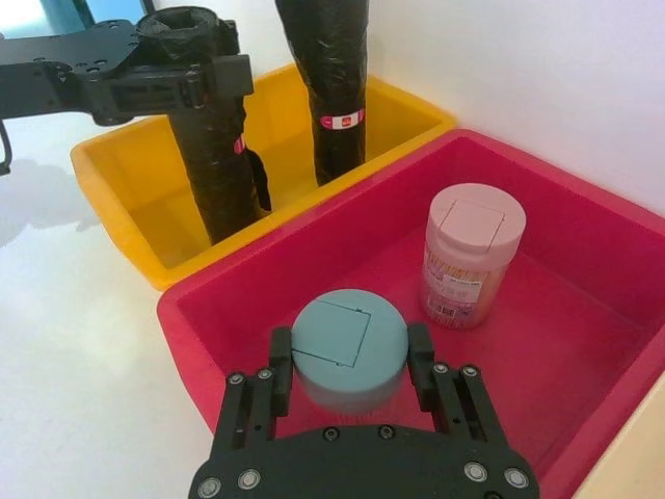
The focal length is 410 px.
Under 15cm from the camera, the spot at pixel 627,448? No
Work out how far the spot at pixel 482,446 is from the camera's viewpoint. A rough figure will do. 10cm
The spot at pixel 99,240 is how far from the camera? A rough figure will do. 33cm
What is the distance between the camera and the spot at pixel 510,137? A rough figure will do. 28cm
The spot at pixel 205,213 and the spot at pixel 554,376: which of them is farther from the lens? The spot at pixel 205,213
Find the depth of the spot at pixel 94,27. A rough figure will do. 22cm
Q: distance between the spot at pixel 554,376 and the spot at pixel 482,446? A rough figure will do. 16cm
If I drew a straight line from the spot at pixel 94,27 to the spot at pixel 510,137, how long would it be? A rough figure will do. 27cm
